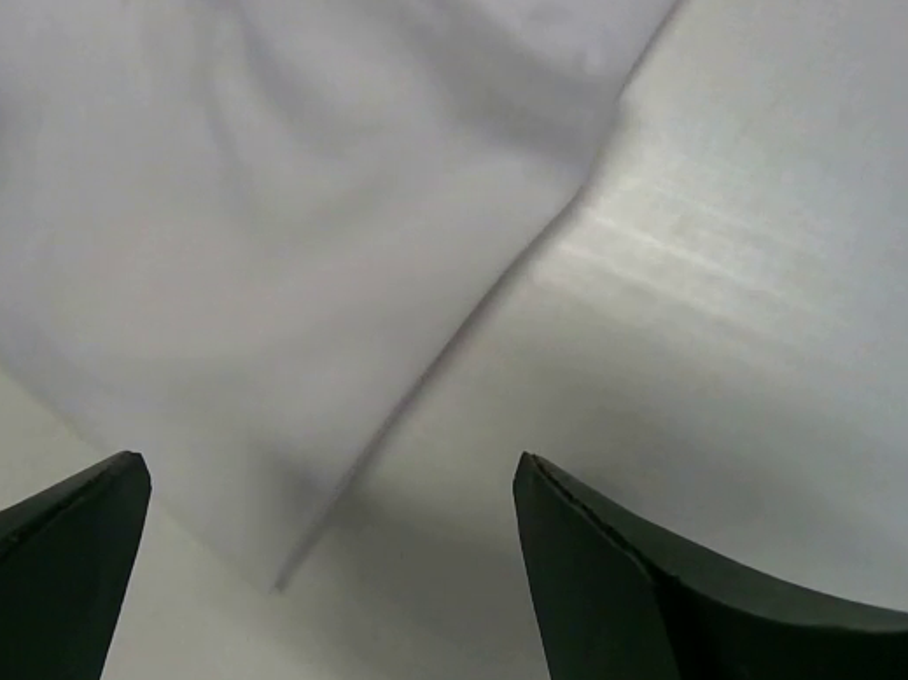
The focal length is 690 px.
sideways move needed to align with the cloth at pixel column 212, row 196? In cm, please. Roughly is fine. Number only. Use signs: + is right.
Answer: -4
